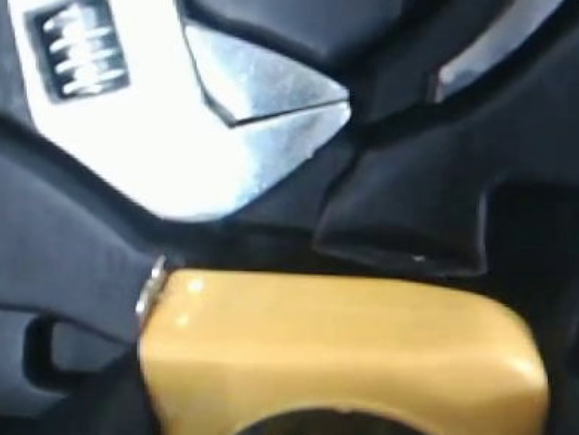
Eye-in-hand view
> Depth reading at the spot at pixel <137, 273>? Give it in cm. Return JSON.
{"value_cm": 12.9}
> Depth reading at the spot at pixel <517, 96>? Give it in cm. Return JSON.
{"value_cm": 11.8}
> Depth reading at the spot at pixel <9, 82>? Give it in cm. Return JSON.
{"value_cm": 12.8}
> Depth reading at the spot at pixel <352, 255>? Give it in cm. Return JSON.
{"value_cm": 12.6}
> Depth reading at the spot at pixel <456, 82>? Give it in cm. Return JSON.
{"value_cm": 11.5}
